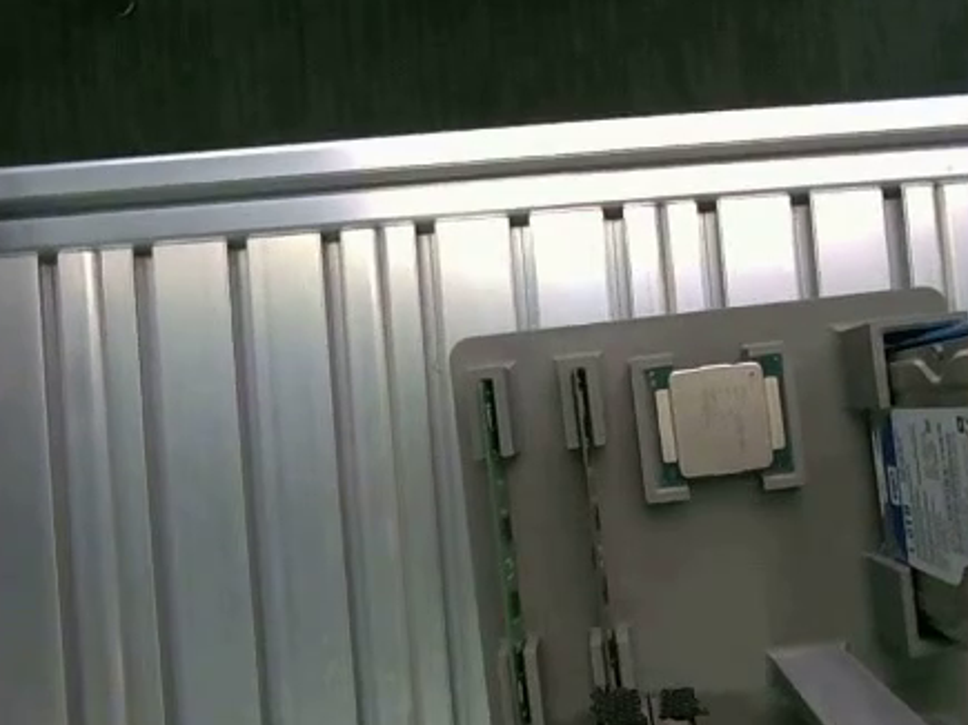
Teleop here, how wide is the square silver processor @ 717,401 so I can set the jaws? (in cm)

3.8 centimeters.

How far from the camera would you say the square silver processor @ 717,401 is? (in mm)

348 millimeters.

